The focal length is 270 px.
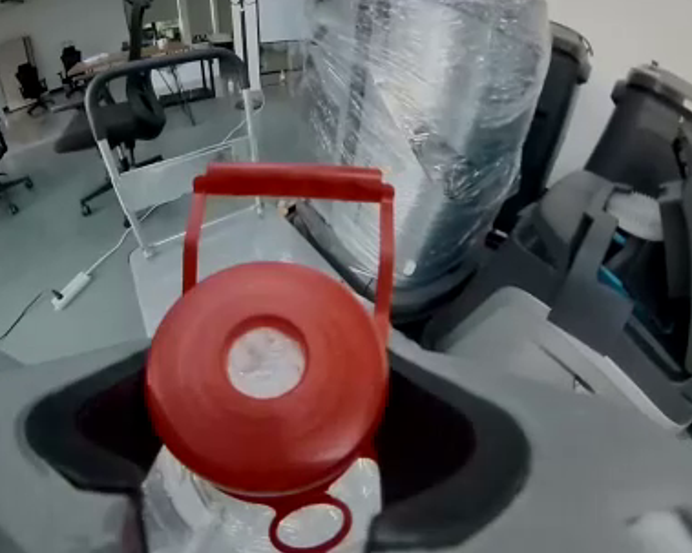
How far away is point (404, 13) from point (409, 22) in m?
0.02

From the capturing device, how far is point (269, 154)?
180.5cm

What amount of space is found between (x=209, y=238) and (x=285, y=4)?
12.058ft

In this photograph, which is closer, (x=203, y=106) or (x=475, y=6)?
(x=475, y=6)

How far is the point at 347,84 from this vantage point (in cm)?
64.2

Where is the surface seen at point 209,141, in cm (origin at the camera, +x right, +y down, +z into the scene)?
(-106.5, -105.6, 181.9)

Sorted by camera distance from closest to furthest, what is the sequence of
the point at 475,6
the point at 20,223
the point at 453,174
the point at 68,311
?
the point at 475,6, the point at 453,174, the point at 68,311, the point at 20,223

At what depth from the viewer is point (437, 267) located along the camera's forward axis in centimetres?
91.5

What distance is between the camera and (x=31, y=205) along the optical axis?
108.0 centimetres

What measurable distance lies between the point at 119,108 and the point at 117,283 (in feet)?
3.02

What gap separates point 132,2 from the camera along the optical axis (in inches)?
21.38

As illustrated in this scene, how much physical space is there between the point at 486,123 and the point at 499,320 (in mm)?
432

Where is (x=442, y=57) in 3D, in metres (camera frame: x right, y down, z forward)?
(0.232, -0.438, 0.472)

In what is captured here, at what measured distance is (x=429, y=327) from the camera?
97.1cm

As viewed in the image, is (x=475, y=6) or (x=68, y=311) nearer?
(x=475, y=6)

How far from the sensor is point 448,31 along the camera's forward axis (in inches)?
16.92

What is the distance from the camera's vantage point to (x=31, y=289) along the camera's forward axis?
2.663 feet

